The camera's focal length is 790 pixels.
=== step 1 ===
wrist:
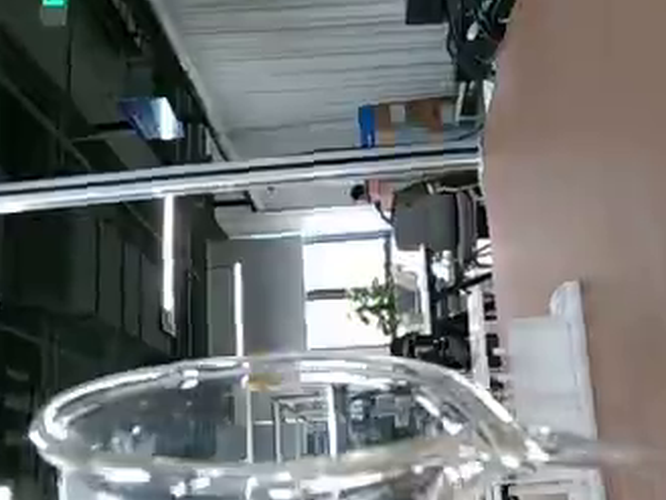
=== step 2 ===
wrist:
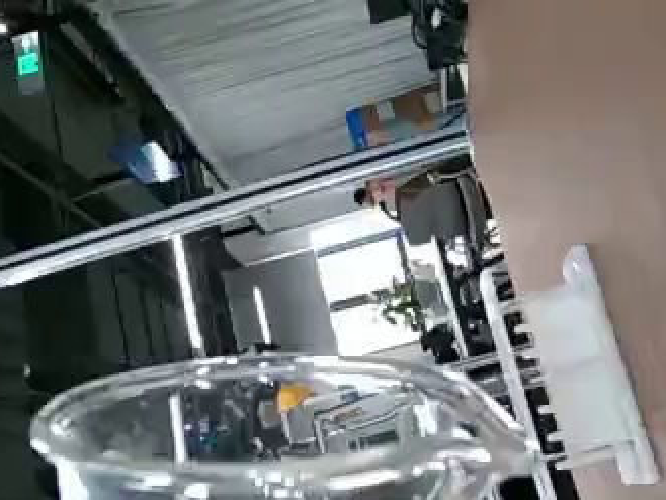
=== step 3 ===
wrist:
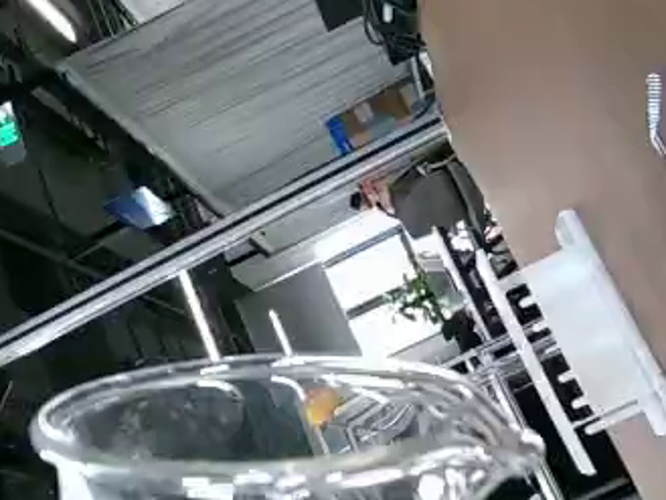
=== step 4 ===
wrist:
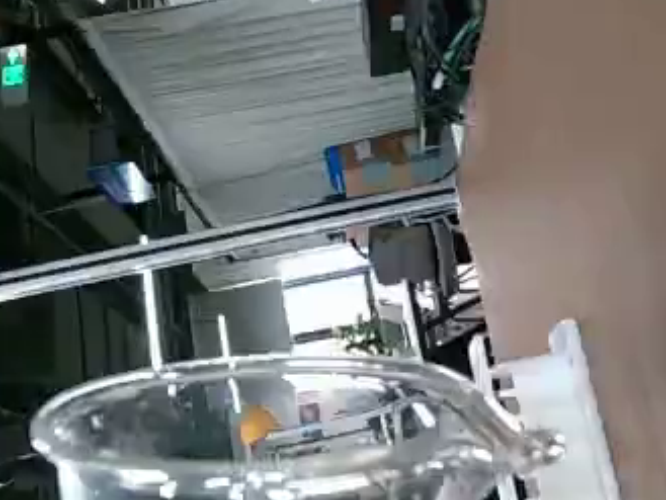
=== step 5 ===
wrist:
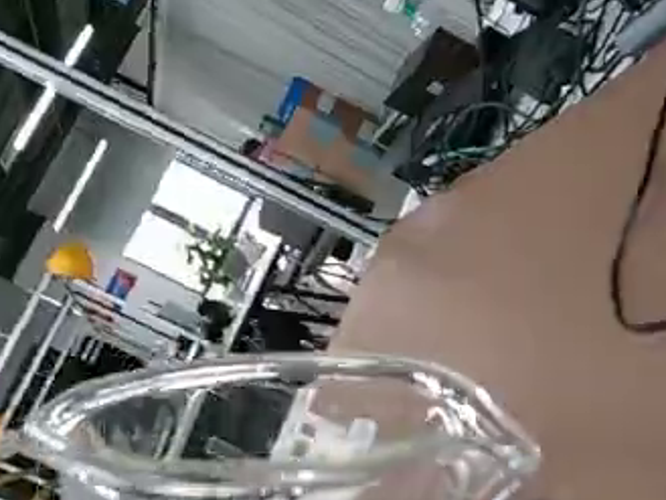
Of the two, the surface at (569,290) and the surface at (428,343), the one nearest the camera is the surface at (569,290).
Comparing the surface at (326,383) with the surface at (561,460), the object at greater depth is the surface at (561,460).
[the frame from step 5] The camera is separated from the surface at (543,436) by 0.539 m.
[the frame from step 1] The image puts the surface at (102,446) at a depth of 0.125 m.
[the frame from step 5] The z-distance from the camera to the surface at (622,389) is 0.478 m.
